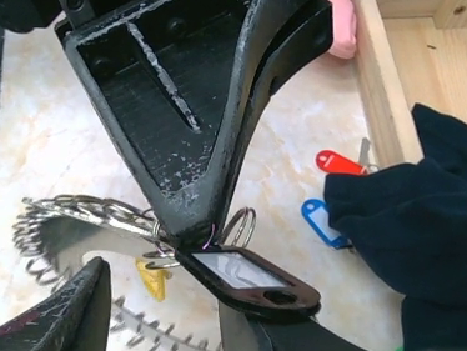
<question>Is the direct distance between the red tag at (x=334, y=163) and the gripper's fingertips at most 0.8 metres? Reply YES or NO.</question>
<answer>YES.</answer>
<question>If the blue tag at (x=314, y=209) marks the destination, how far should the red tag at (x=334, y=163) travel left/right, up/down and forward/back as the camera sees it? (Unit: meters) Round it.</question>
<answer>0.02 metres left, then 0.04 metres down, then 0.02 metres back.</answer>
